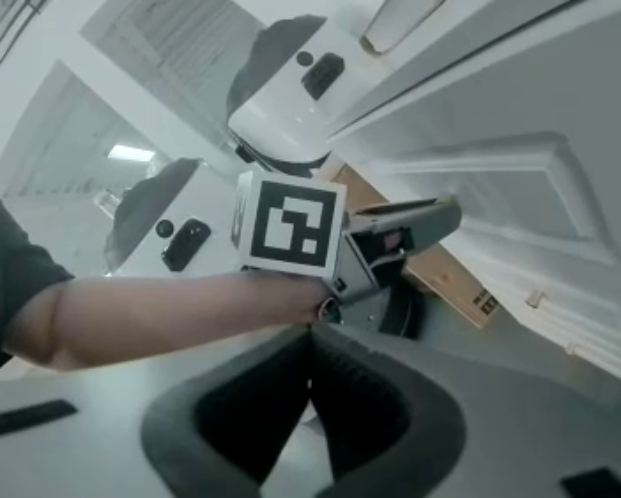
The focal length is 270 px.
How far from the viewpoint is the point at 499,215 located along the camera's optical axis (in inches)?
8.15

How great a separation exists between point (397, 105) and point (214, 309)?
207 mm

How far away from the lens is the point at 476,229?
27.9 cm

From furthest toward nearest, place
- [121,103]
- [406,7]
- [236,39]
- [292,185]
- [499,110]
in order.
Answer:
[236,39]
[121,103]
[406,7]
[292,185]
[499,110]

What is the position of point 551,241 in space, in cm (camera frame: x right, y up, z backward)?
(19.8, -0.3, -17.9)

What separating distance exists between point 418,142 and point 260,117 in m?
0.658

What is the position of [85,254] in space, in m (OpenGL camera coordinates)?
(-3.611, -0.231, -3.650)

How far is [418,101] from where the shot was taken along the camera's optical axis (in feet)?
0.478

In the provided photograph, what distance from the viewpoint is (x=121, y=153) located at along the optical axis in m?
2.436

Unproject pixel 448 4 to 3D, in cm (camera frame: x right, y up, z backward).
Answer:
(12.5, 21.0, -15.9)

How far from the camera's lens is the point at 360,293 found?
194 millimetres

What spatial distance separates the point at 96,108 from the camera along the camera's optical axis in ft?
6.194

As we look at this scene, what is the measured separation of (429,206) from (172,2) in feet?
9.200

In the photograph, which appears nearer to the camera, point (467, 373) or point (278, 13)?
point (467, 373)

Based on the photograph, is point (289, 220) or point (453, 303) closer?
point (289, 220)

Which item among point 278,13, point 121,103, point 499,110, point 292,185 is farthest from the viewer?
point 121,103

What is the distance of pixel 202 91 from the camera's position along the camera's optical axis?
10.713 ft

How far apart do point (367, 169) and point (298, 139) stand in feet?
1.494

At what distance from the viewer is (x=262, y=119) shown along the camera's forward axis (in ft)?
2.408

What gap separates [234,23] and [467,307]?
3779 mm

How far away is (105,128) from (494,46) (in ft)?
10.703

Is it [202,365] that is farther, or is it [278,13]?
[278,13]

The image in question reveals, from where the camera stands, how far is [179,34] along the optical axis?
2.015 meters
